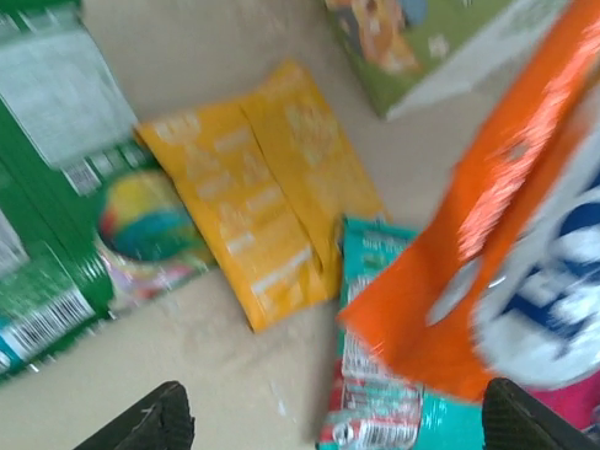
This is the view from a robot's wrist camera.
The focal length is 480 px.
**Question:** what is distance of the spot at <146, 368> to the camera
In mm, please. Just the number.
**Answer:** 257

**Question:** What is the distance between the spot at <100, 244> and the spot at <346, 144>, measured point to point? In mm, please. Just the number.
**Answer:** 171

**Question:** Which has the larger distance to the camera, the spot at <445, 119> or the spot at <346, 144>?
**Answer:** spot at <445, 119>

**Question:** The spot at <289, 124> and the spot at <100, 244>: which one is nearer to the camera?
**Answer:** spot at <100, 244>

